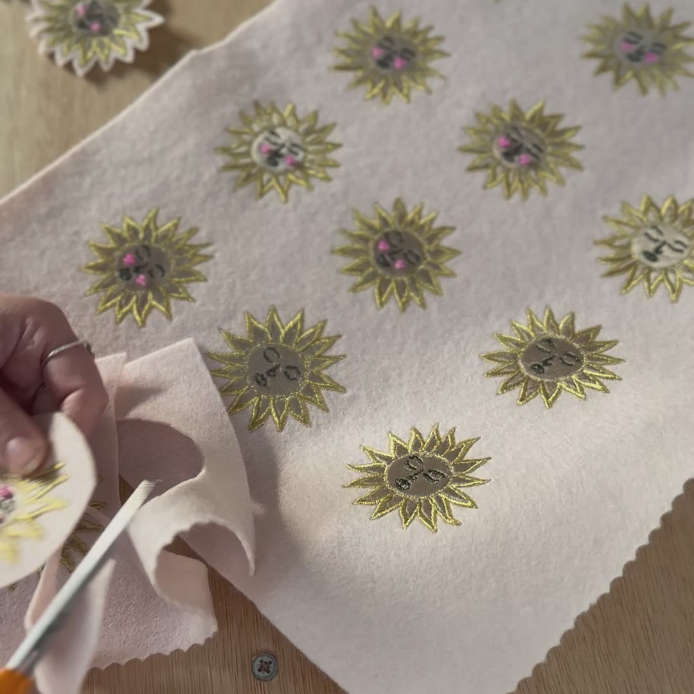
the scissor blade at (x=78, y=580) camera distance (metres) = 0.34
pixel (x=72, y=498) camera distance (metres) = 0.35
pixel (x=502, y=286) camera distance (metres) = 0.43
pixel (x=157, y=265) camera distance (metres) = 0.44
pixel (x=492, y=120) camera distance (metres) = 0.47
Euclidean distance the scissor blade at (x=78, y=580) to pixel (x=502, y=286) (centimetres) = 18
